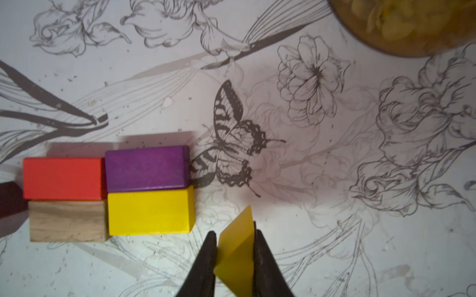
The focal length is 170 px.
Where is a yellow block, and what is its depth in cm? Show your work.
Pixel: (151, 211)
Edges: (150, 191), (152, 233)
Apparent span = √((152 - 150)² + (233 - 191)²) = 42 px
Physical span ≈ 3.0 cm
Depth = focal length · physical span / apparent span = 170 · 3.0 / 42 = 12.1 cm
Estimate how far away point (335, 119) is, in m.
0.13
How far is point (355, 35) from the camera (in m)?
0.13
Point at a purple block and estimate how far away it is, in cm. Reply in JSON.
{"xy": [154, 168], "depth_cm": 12.2}
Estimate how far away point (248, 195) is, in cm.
13.6
